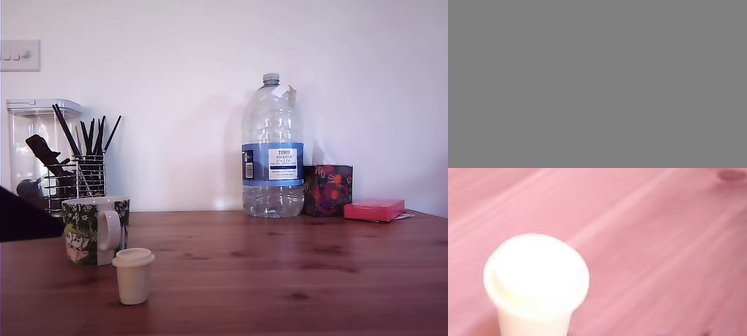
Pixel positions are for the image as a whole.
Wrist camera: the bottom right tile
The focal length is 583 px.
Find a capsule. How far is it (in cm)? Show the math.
Pixel: (536, 298)
Edge pixels: (483, 275), (571, 315)
Span in the image = sqrt((571 - 483)^2 + (315 - 275)^2) = 97 px
Actual span: about 3.4 cm
Depth = focal length * actual span / span in the image = 583 * 3.4 / 97 = 20.4 cm
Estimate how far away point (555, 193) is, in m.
0.297
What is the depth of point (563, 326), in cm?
21.0
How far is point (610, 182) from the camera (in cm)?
30.4
